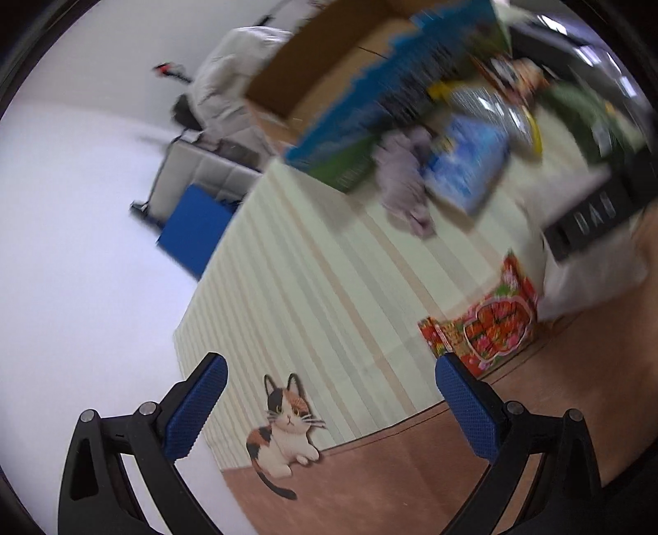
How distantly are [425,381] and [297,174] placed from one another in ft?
0.989

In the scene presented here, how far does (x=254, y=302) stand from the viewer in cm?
37.0

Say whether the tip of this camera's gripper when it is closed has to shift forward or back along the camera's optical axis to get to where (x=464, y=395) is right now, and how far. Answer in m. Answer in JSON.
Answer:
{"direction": "back", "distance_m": 0.047}

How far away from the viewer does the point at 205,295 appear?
0.479 metres

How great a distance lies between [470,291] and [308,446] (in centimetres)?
28.8

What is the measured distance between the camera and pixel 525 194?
158 millimetres

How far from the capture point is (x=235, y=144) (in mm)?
1584

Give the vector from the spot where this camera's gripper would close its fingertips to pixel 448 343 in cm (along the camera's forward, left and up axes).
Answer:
(6.5, -10.2, -1.8)

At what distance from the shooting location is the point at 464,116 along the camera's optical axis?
0.614ft

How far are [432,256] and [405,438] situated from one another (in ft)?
0.617

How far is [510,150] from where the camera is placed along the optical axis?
6.51 inches

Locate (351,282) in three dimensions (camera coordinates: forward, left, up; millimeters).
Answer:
(268, -23, -1)

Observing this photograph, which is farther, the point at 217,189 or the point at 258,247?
the point at 217,189

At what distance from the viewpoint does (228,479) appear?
1.435 ft

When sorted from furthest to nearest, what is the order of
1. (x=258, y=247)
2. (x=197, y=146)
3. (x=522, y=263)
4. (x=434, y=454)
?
1. (x=197, y=146)
2. (x=258, y=247)
3. (x=434, y=454)
4. (x=522, y=263)

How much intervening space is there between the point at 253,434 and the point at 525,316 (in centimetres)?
43.6

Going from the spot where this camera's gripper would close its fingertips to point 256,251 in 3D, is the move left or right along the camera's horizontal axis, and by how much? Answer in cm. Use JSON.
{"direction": "left", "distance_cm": 11.2}

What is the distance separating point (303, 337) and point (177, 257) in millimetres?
785

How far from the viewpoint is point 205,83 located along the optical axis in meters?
0.737

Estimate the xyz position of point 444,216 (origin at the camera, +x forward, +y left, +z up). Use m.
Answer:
(0.207, -0.104, 0.059)

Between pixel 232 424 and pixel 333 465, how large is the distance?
246 millimetres

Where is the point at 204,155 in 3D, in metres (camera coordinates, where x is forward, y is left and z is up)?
(0.784, 0.478, 0.479)

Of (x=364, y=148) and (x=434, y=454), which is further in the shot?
(x=364, y=148)

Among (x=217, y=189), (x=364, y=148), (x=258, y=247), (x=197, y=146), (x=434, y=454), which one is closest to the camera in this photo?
(x=434, y=454)

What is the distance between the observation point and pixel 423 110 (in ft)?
0.734

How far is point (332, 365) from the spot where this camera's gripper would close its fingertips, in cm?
16.2

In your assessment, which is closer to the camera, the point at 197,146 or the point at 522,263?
the point at 522,263
